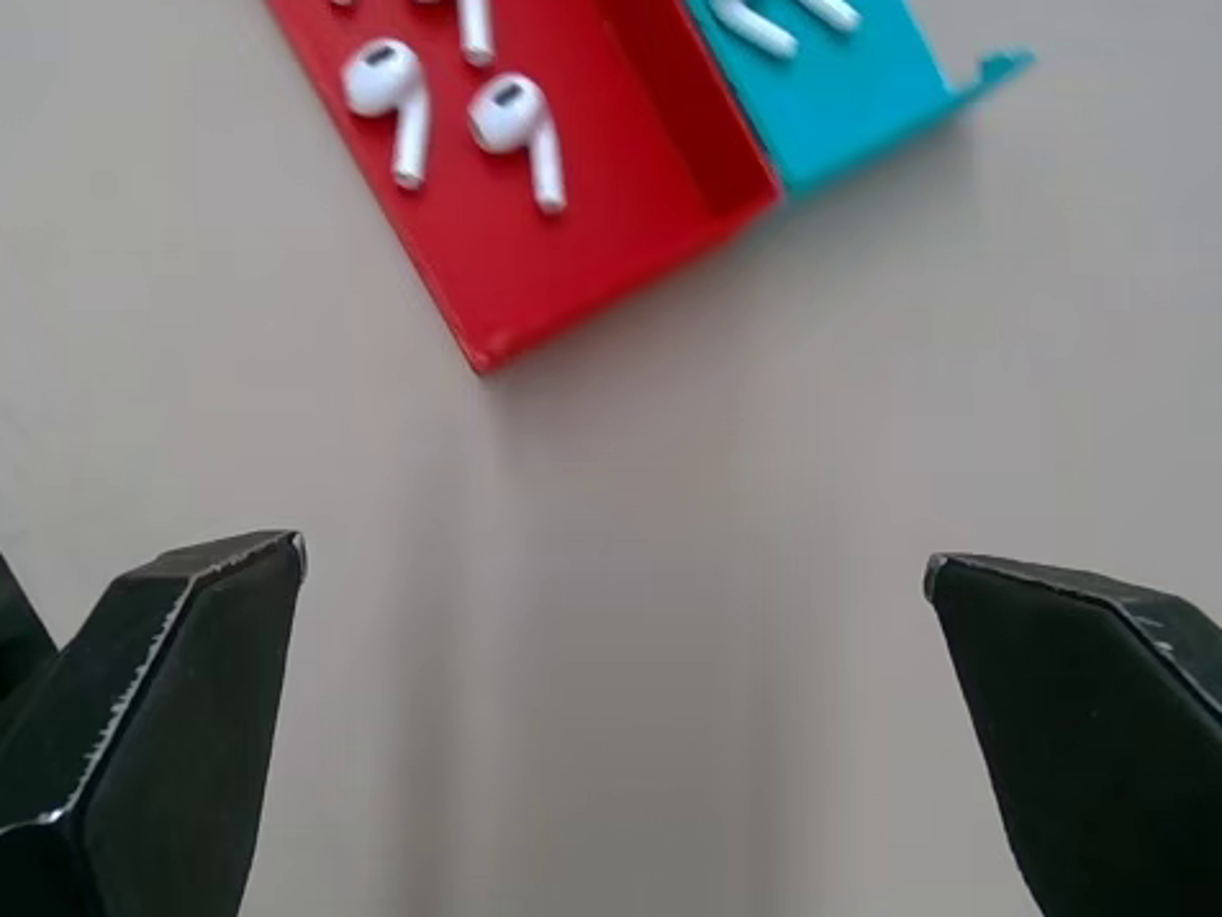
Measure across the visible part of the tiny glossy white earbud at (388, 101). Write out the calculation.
Real size ≈ 3.2 cm
Opposite edges: (375, 42), (407, 188)
Apparent size = √((407 − 375)² + (188 − 42)²) = 149 px
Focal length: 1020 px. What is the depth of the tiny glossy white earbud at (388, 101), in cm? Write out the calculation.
Distance = focal length × real size / apparent size = 1020 × 3.2 / 149 = 21.9 cm
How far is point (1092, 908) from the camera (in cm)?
7.6
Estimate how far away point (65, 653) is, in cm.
6.8
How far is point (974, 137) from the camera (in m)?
0.251
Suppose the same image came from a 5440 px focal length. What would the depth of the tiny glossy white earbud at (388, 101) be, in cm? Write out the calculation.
Distance = focal length × real size / apparent size = 5440 × 3.2 / 149 = 116.8 cm
